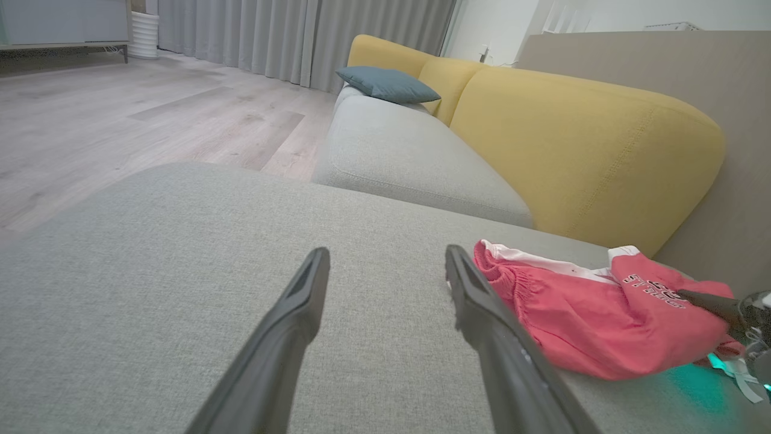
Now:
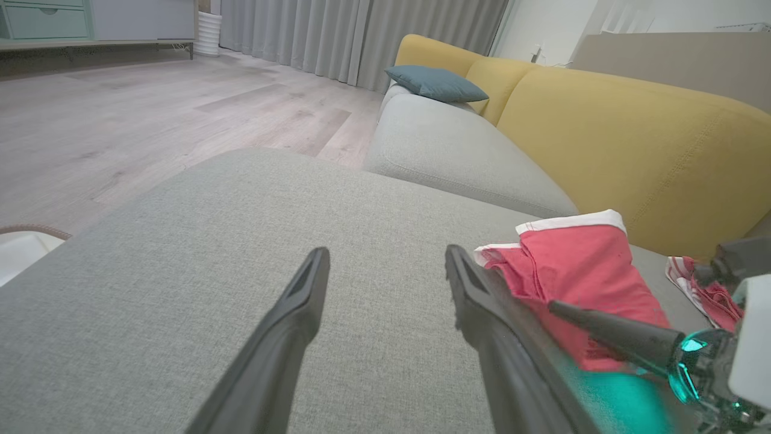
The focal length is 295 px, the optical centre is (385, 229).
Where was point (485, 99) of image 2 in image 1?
[437, 99]
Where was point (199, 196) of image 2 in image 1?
[98, 229]
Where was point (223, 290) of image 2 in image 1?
[112, 351]
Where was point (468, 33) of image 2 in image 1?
[419, 33]
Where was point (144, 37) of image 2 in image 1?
[70, 40]
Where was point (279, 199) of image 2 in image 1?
[198, 226]
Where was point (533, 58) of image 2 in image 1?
[482, 58]
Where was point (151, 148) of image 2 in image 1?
[76, 163]
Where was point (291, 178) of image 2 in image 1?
[217, 198]
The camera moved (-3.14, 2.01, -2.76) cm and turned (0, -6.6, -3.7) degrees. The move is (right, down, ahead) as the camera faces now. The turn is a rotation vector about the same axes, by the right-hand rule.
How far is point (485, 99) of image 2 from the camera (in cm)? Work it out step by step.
In image 1: (437, 99)
Lens distortion: small
With the camera's turn undone = (437, 99) rotated by (0, 6.6, 3.7) degrees = (482, 100)
Disparity in x = 482 - 485 = -3 px, too small to triangulate
Depth ≈ 174.7 cm
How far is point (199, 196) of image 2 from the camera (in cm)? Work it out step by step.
In image 1: (98, 229)
Lens distortion: too large to triangulate
Depth ≈ 32.4 cm
